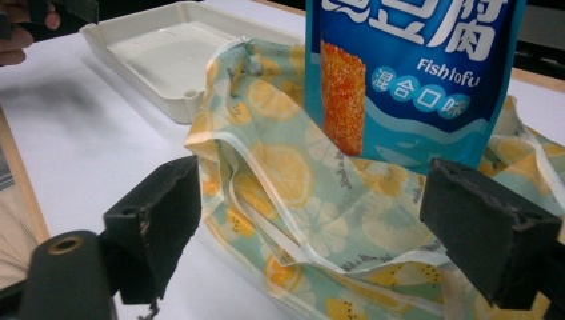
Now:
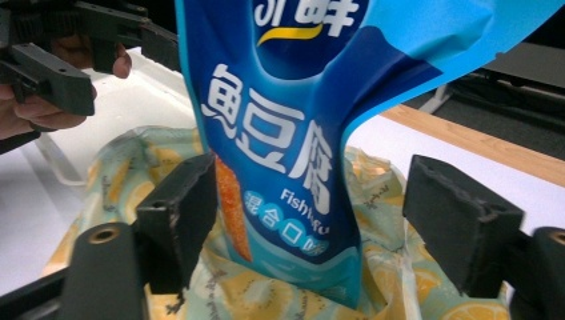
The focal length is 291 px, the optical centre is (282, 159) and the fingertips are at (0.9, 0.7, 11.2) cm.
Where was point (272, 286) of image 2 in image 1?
[389, 166]
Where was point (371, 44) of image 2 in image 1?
out of view
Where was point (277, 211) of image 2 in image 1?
[412, 81]
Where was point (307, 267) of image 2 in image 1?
[434, 139]
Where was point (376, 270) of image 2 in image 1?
[500, 143]
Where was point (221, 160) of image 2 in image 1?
[343, 50]
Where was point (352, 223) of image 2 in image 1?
[498, 80]
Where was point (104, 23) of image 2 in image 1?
out of view
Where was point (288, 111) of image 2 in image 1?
out of view
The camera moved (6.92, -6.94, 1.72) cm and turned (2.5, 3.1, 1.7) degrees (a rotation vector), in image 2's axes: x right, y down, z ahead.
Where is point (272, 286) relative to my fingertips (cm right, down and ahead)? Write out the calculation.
Match in image 1: (389, 166)
Lens distortion: small
Corrected for the turn = (389, 166) rotated by (-2.5, -3.1, -1.7) degrees = (372, 176)
Shift in y = 176 - 286 = -110 px
Pixels from centre = 176 - 159 = 17 px
Depth = (focal length * move down - pixels from centre * move ahead) / shift = (291 * (-6.94) - 17 * 1.72) / (-110) = (-2019.54 - 29.24) / (-110) = -2048.78 / (-110) = 18.6 cm
Right of the camera = (x - centre x) * depth / focal length = (272 - 282) * 18.6 / 291 = -0.6 cm
Down from the camera = (y - centre y) * depth / focal length = (286 - 159) * 18.6 / 291 = 8.1 cm
Offset = (right, down, depth) - fingertips = (-0.6, 8.1, 18.6) - (0.9, 0.7, 11.2) = (-1.5, 7.4, 7.4) cm
If I closed now, would that point be between the fingertips? no
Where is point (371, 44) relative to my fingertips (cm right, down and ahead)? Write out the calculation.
Match in image 1: out of view, so can't triangulate
Estimated depth: about 10.8 cm
Right of the camera = (x - centre x) * depth / focal length = (371 - 282) * 10.8 / 291 = 3.3 cm
Down from the camera = (y - centre y) * depth / focal length = (44 - 159) * 10.8 / 291 = -4.3 cm
Offset = (right, down, depth) - fingertips = (3.3, -4.3, 10.8) - (0.9, 0.7, 11.2) = (2.4, -5.0, -0.4) cm
If I closed now, would that point be between the fingertips? no
